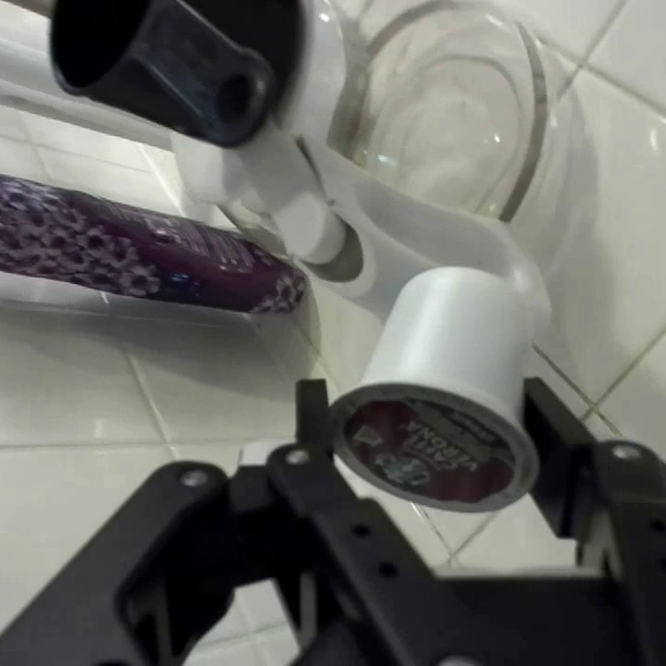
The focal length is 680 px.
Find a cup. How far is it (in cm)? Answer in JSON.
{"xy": [185, 69], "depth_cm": 21.6}
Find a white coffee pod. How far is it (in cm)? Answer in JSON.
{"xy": [458, 337], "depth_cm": 15.1}
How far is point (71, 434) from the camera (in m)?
0.330
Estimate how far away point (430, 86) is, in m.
0.375
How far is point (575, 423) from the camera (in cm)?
14.0
